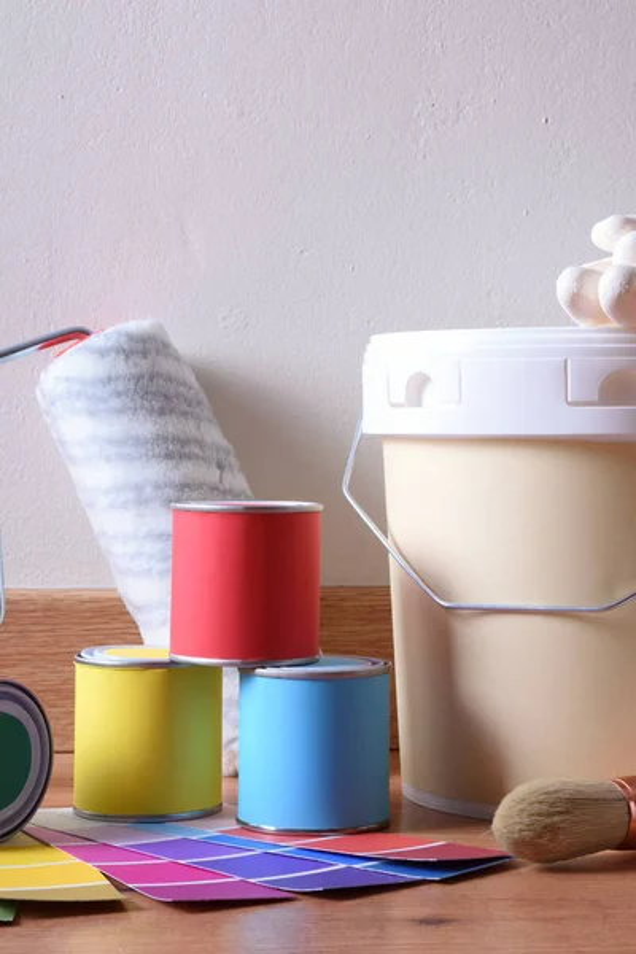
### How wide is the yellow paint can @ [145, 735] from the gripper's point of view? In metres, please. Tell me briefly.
Roughly 0.074 m.

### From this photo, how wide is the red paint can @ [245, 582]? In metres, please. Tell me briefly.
Maybe 0.072 m.

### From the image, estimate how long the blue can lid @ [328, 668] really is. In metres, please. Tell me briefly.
Probably 0.069 m.

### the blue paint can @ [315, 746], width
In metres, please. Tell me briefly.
Somewhere near 0.073 m.

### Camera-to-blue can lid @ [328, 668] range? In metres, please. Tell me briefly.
Its depth is about 1.010 m.

